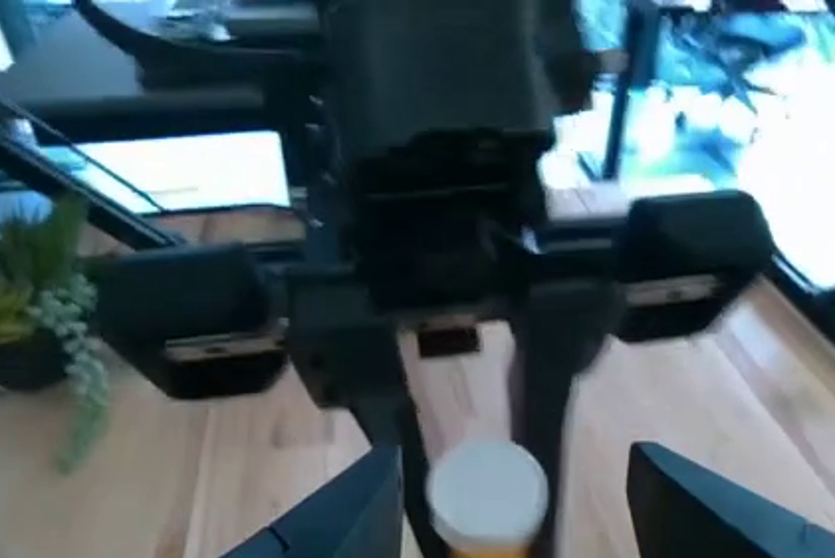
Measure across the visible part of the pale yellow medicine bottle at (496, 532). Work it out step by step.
Real size ≈ 2.0 cm
Endpoints: (437, 532), (536, 532)
Apparent size = 536 − 437 = 99 px
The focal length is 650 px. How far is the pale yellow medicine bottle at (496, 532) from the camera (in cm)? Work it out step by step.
Depth = focal length × real size ÷ apparent size = 650 × 2.0 ÷ 99 = 13.1 cm
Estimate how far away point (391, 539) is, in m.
0.091
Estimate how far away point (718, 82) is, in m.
3.303
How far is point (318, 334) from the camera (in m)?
0.164
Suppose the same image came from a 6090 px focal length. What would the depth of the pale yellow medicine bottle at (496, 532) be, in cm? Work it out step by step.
Depth = focal length × real size ÷ apparent size = 6090 × 2.0 ÷ 99 = 123.0 cm
